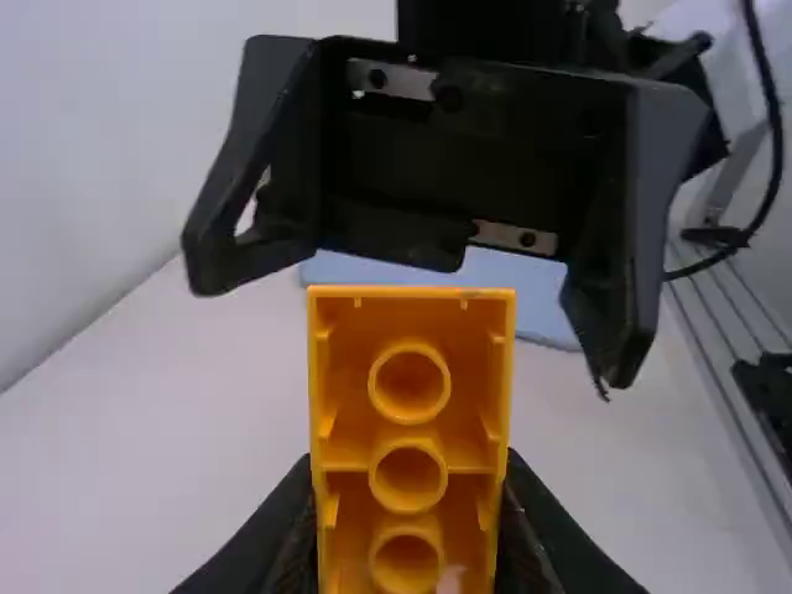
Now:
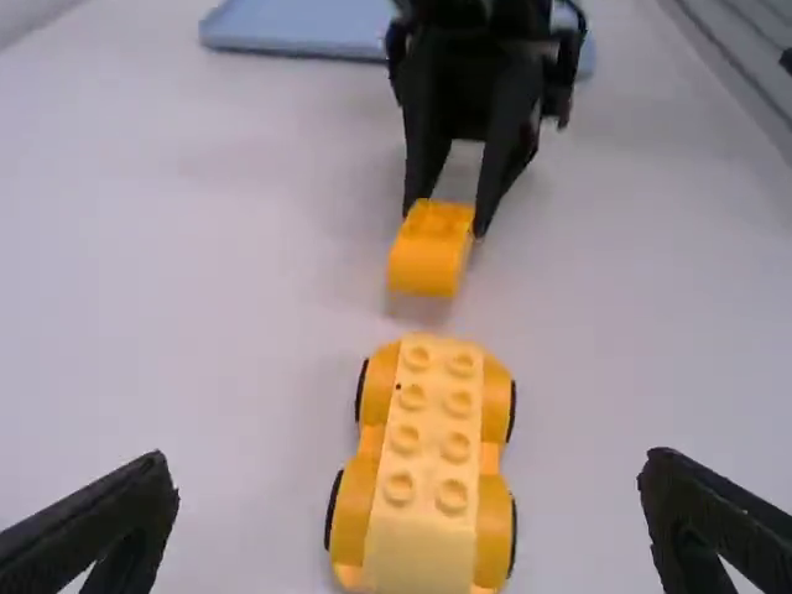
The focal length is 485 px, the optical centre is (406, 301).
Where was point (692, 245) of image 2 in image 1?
[649, 533]
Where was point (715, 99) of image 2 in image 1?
[684, 383]
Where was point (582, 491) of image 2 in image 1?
out of view
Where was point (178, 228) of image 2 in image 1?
[276, 468]
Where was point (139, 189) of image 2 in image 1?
[249, 426]
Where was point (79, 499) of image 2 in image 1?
on the gripper
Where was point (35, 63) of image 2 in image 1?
[178, 289]
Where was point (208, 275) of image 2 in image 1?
hidden
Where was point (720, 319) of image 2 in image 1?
out of view
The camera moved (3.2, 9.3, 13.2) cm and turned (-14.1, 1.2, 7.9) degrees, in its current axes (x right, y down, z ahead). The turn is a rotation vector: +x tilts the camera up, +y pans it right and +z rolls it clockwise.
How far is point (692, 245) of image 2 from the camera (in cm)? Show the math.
In image 1: (649, 533)
Lens distortion: small
With the camera's turn undone = (649, 533) rotated by (14.1, -1.2, -7.9) degrees = (639, 367)
Shift in y = 367 - 245 = 122 px
Pixels from centre = 367 - 301 = 66 px
Depth = (focal length × move down - pixels from centre × move ahead) / shift = (485 × 9.3 - 66 × 13.2) / 122 = (4510.5 - 871.2) / 122 = 3639.3 / 122 = 29.8 cm
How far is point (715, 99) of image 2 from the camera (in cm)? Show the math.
In image 1: (684, 383)
Lens distortion: small
With the camera's turn undone = (684, 383) rotated by (14.1, -1.2, -7.9) degrees = (671, 225)
Shift in y = 225 - 99 = 126 px
Pixels from centre = 225 - 301 = -76 px
Depth = (focal length × move down - pixels from centre × move ahead) / shift = (485 × 9.3 - (-76) × 13.2) / 126 = (4510.5 - (-1003.2)) / 126 = 5513.7 / 126 = 43.8 cm
